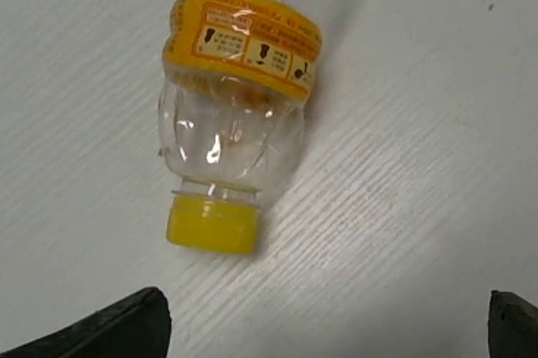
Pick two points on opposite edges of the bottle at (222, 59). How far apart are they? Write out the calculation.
True size ≈ 5.3 cm
Edges: (163, 54), (316, 69)
Size in the image = √((316 − 163)² + (69 − 54)²) = 154 px
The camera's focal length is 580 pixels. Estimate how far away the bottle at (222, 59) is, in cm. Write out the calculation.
Distance = focal length × true size ÷ size in the image = 580 × 5.3 ÷ 154 = 20.0 cm
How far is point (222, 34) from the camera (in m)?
0.19
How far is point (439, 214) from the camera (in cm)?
23.8
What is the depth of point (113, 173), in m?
0.24
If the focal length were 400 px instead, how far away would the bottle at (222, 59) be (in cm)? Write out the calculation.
Distance = focal length × true size ÷ size in the image = 400 × 5.3 ÷ 154 = 13.8 cm
